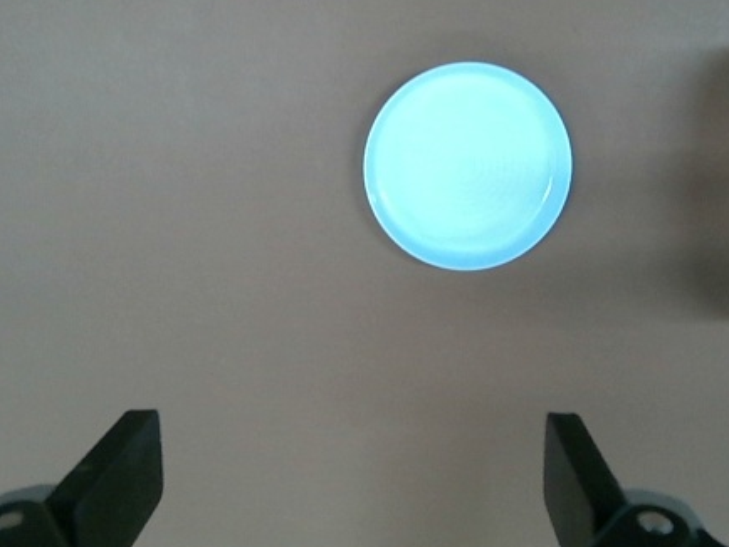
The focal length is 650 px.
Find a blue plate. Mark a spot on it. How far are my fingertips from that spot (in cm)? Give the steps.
Where the fingertips would meet: pixel (352, 449), depth ≈ 16.4 cm
Blue plate: pixel (467, 166), depth ≈ 59.8 cm
Ahead = object depth − fingertip depth = 59.8 − 16.4 = 43.4 cm
Right of the fingertips ≈ 7.9 cm
Down from the fingertips ≈ -9.6 cm
Straight-line distance = √(ahead² + right² + down²) = √(43.4² + 7.9² + (-9.6)²) = 45.1 cm
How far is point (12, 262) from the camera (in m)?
0.61
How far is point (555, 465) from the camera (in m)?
0.15
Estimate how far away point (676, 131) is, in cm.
59.9
